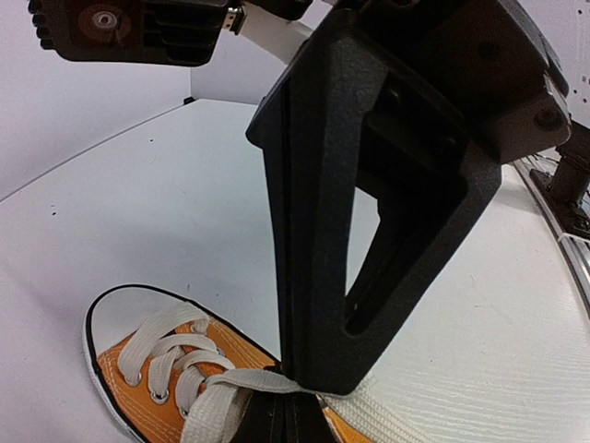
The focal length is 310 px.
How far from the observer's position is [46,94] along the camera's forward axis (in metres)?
0.363

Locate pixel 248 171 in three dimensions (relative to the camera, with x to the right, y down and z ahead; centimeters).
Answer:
(-4.9, -5.6, 39.3)

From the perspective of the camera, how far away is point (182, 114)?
58.4 centimetres

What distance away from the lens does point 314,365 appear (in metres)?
0.062

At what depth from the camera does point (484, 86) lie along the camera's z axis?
2.41 inches

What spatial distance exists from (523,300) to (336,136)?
11.17 inches

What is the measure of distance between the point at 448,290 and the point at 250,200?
0.218 metres

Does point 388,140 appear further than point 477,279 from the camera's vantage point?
No

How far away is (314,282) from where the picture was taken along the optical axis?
6.3 cm

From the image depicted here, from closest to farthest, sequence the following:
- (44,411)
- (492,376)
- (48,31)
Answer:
(48,31) → (44,411) → (492,376)

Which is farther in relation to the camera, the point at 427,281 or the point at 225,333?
the point at 225,333

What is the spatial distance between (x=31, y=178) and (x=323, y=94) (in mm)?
526

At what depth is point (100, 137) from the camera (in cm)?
50.6

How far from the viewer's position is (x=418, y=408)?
0.156 meters

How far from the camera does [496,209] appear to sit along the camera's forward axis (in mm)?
359

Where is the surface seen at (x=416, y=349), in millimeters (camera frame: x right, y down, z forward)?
(90, 93, 193)

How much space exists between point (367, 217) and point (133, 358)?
26.4 centimetres

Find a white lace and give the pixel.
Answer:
(226, 386)
